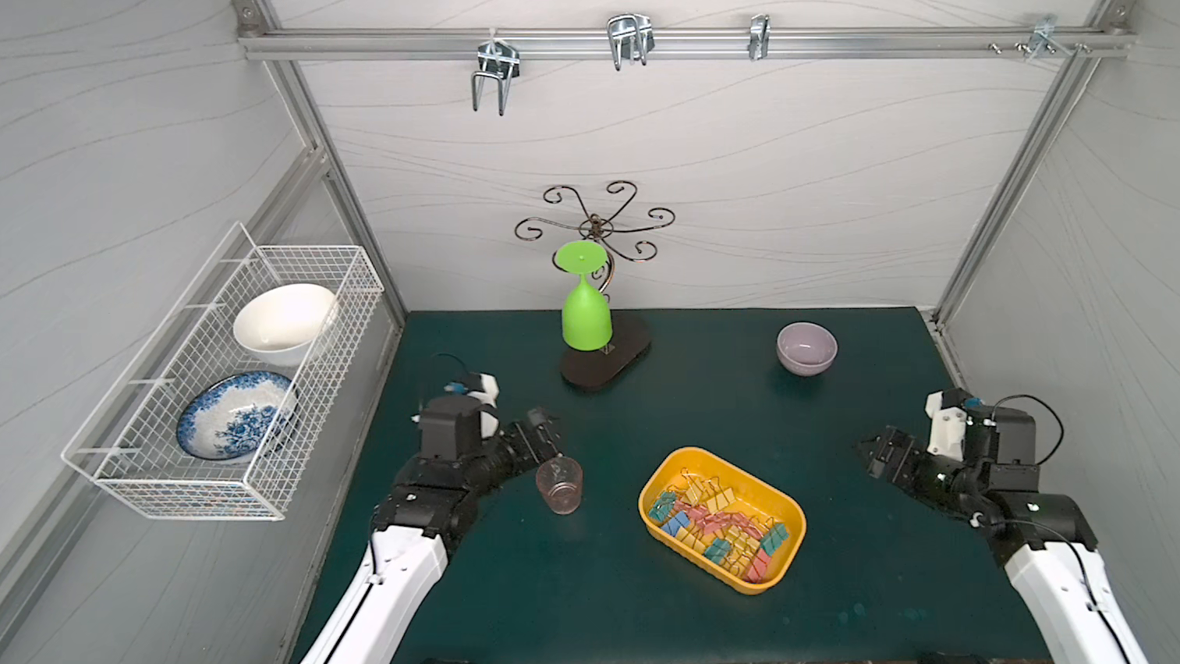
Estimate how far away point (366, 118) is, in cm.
92.9
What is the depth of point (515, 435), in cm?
71.0
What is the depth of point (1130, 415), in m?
0.798
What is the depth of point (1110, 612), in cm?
46.7
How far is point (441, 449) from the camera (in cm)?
59.7
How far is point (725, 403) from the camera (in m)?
1.136
